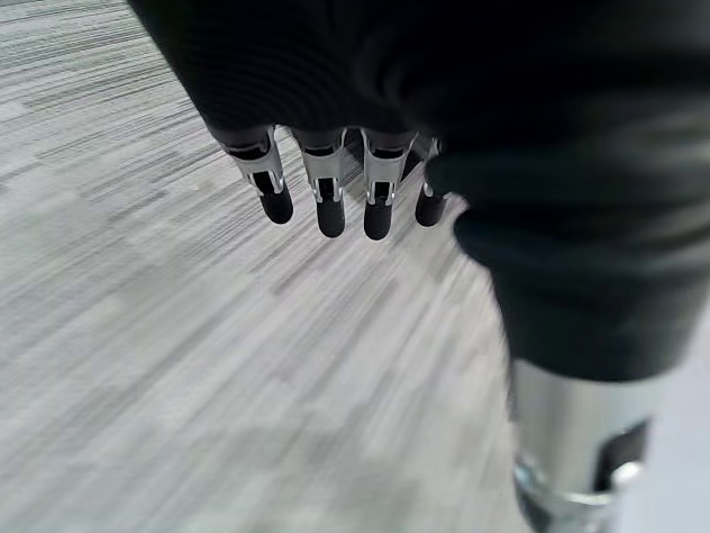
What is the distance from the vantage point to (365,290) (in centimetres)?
85.4

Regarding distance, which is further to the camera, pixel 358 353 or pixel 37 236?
pixel 358 353

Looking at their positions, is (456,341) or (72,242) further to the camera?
(456,341)

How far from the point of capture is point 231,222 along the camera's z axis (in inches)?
29.15

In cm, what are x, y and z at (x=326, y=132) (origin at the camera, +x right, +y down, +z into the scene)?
(-0.7, -3.1, 8.4)

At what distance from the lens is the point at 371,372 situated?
0.770 m

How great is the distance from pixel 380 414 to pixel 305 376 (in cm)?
19.2

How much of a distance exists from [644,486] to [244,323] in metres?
1.032

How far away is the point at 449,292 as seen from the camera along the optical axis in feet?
3.348

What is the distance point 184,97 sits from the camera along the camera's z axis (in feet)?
2.646

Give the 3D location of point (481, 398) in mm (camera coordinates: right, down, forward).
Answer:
(339, 355, 927)

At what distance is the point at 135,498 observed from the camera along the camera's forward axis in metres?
0.483

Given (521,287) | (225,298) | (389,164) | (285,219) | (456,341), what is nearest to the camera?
(521,287)

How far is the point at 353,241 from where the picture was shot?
2.939 feet

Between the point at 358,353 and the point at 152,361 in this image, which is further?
the point at 358,353

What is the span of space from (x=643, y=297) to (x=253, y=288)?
0.700 metres

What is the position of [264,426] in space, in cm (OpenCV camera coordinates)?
(-15.9, 28.2, 60.9)

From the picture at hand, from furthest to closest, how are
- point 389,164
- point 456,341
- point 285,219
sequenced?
point 456,341 → point 285,219 → point 389,164

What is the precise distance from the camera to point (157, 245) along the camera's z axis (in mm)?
646

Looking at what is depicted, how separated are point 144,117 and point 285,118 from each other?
0.823 m

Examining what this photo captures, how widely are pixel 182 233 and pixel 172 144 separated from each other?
0.202 m

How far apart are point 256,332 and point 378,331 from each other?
288 millimetres

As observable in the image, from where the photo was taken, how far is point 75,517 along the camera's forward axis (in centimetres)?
44.5
